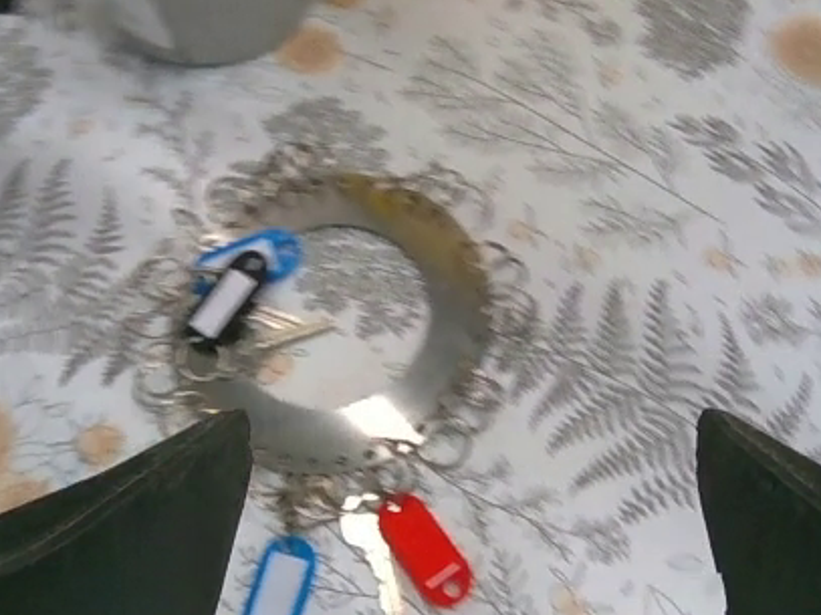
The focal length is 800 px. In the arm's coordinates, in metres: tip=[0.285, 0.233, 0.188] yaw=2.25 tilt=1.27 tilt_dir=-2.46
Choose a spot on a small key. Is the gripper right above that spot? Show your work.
Small key: pixel (362, 531)
Where the gripper would land: (487, 550)
Offset right in the picture ≈ -0.050 m
Offset up in the picture ≈ 0.007 m
Picture right, in the arm's axes = (cos(yaw), sin(yaw)) = (cos(2.25), sin(2.25)) = (-0.628, 0.778)
Picture up, in the arm's axes = (-sin(yaw), cos(yaw)) = (-0.778, -0.628)
Move = offset right * picture right + offset up * picture up = -0.050 * (-0.628, 0.778) + 0.007 * (-0.778, -0.628) = (0.026, -0.043) m
Goal = tip + move = (0.285, 0.233) + (0.026, -0.043) = (0.311, 0.190) m
Distance to move = sqrt(0.026^2 + (-0.043)^2) = 0.050 m
Lined up (within 0.02 m)? 0.050 >= 0.02, so no
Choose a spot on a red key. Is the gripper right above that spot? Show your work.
Red key: pixel (416, 539)
Where the gripper would land: (487, 550)
Offset right in the picture ≈ -0.027 m
Offset up in the picture ≈ 0.003 m
Picture right, in the arm's axes = (cos(yaw), sin(yaw)) = (cos(2.25), sin(2.25)) = (-0.628, 0.778)
Picture up, in the arm's axes = (-sin(yaw), cos(yaw)) = (-0.778, -0.628)
Move = offset right * picture right + offset up * picture up = -0.027 * (-0.628, 0.778) + 0.003 * (-0.778, -0.628) = (0.015, -0.023) m
Goal = tip + move = (0.285, 0.233) + (0.015, -0.023) = (0.300, 0.210) m
Distance to move = sqrt(0.015^2 + (-0.023)^2) = 0.027 m
Lined up (within 0.02 m)? 0.027 >= 0.02, so no
